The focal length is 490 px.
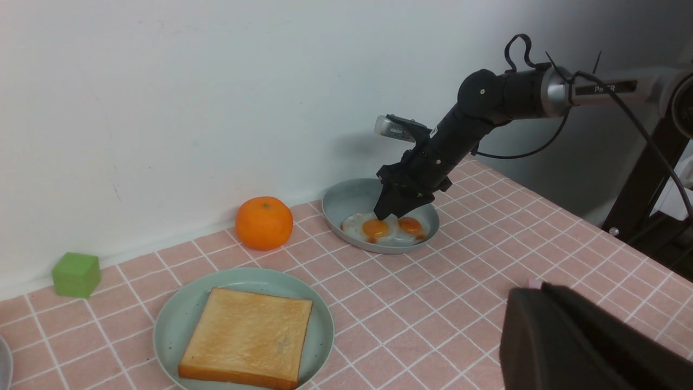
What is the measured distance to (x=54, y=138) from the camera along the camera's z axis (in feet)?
1.630

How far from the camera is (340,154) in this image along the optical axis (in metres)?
0.795

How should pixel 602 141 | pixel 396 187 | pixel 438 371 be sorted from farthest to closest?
1. pixel 602 141
2. pixel 396 187
3. pixel 438 371

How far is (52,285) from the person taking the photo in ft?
1.886

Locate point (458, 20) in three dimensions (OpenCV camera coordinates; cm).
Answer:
(17.9, -29.7, 80.7)

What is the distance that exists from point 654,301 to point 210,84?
67.7cm

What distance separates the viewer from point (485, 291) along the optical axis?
70.3cm

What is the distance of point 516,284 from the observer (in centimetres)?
71.8

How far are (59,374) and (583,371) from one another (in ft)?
1.748

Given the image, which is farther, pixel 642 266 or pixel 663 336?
pixel 642 266

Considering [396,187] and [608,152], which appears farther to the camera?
[608,152]

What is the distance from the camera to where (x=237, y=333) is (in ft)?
1.649

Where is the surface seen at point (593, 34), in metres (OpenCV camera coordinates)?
(0.562, -0.384, 1.137)

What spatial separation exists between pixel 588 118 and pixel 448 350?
3.285 feet

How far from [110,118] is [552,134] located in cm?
107.0

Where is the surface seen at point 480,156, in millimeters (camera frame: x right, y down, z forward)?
(293, -99, 1099)

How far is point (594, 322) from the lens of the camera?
0.311 ft

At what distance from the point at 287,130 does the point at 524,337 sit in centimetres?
62.1

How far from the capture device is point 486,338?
2.044 feet

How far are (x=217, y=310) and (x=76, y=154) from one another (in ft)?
0.732

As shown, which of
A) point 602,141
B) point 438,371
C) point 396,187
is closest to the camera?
point 438,371

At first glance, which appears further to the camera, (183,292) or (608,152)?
(608,152)

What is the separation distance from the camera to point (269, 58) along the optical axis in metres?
0.613
